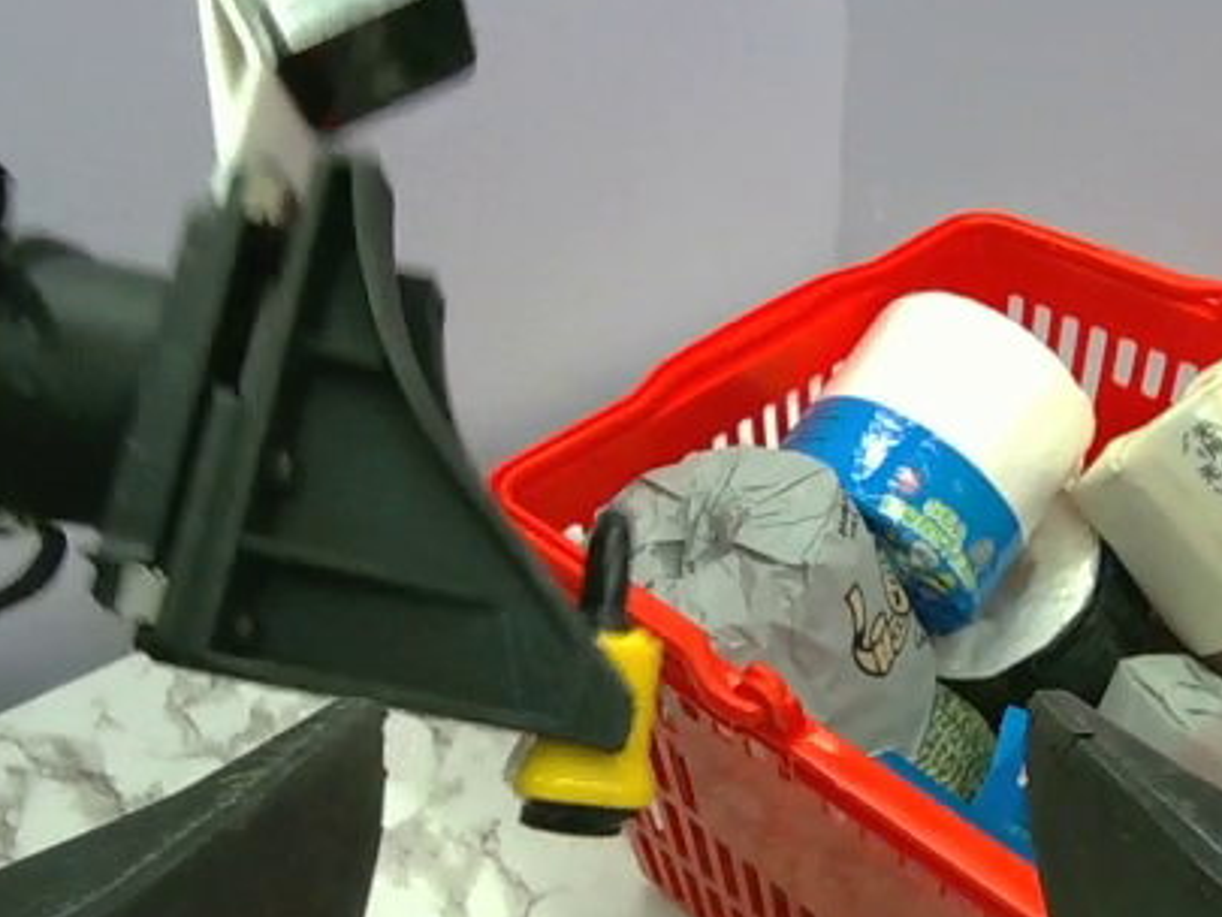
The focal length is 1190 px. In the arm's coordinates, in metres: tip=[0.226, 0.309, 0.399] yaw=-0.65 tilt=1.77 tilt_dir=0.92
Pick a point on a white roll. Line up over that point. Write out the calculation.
White roll: at (954, 426)
Going straight down, the gripper lands: below the picture
Error right in the picture ≈ 0.086 m
Error up in the picture ≈ 0.293 m
Picture right, in the arm's axes = (cos(yaw), sin(yaw)) = (cos(-0.65), sin(-0.65)) = (0.796, -0.605)
Picture up, in the arm's axes = (-sin(yaw), cos(yaw)) = (0.605, 0.796)
Move = error right × picture right + error up × picture up = 0.086 × (0.796, -0.605) + 0.293 × (0.605, 0.796) = (0.246, 0.181) m
New position = tip + move = (0.226, 0.309) + (0.246, 0.181) = (0.472, 0.490) m
Length of the move = √(0.246² + 0.181²) = 0.305 m
Lined up before moving (within 0.02 m)? 0.305 ≥ 0.02, so no
